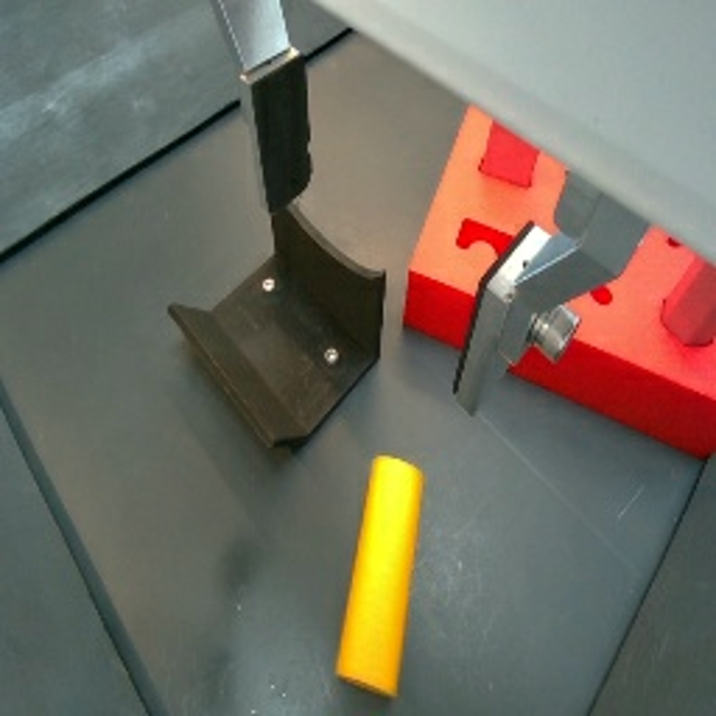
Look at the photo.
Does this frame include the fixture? yes
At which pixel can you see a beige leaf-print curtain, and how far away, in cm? I don't see any beige leaf-print curtain in this image.
